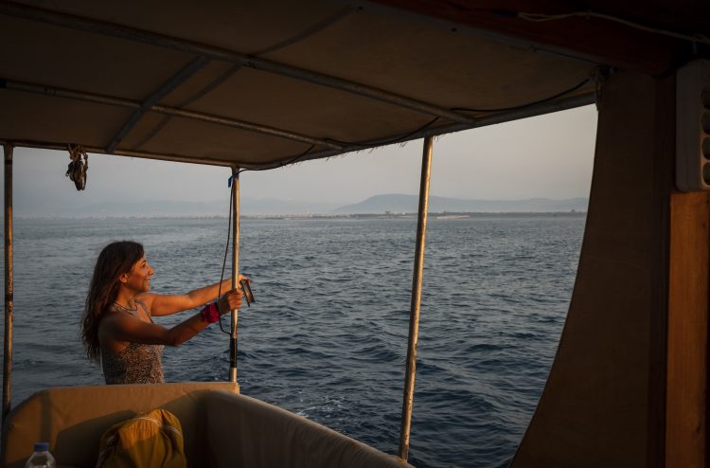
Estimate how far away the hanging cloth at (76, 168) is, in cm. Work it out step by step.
Edges: (81, 146), (76, 190)
Actual span ≈ 25.1 cm
Span in pixels = √((81 - 76)² + (190 - 146)²) = 44 px
Focal length ≈ 630 px
Depth = focal length · actual span / span in pixels = 630 · 25.1 / 44 = 359.4 cm
